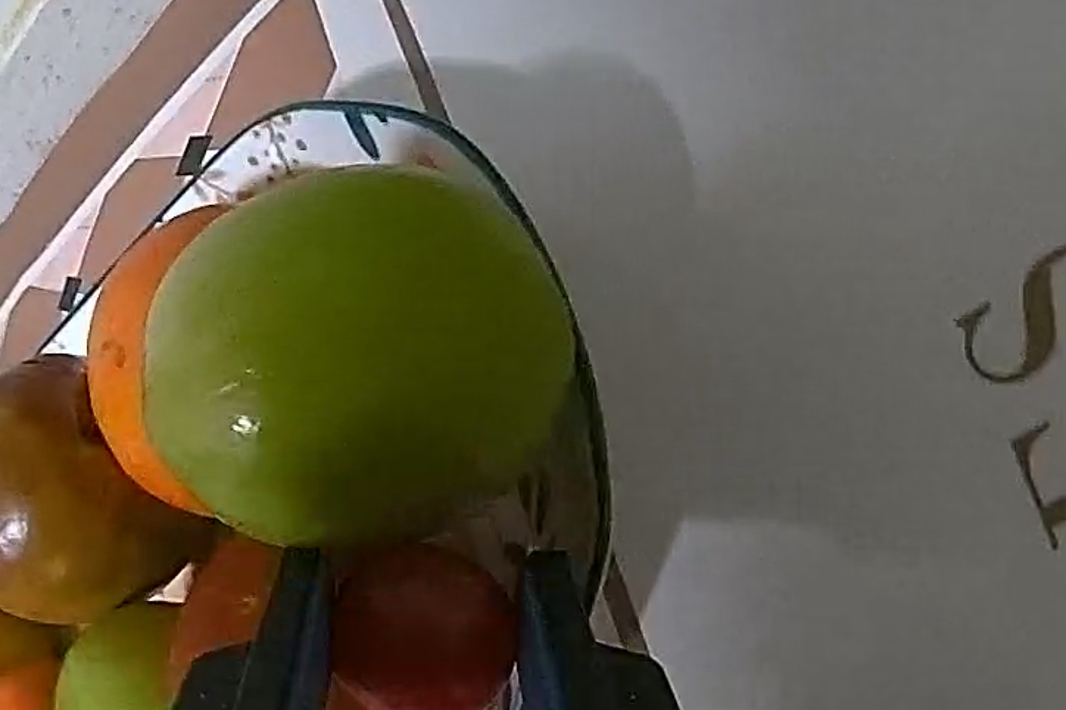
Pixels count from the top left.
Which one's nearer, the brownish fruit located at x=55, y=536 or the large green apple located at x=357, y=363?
the large green apple

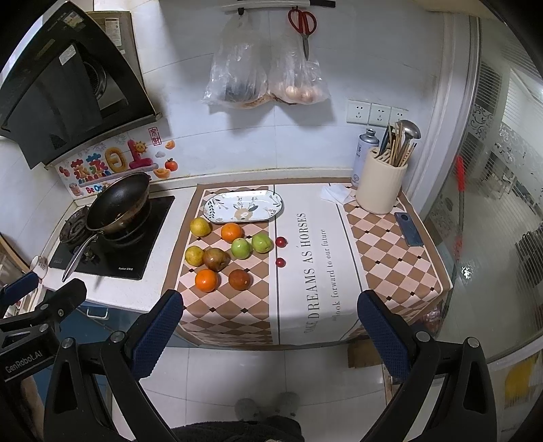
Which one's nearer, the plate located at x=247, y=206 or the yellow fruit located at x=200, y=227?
the yellow fruit

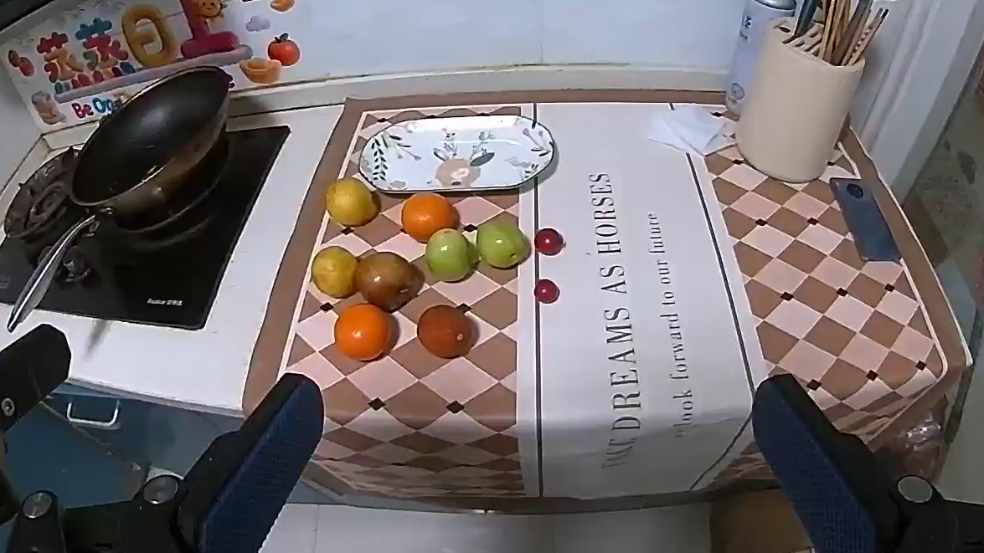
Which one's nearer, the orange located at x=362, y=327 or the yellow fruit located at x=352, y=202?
the orange

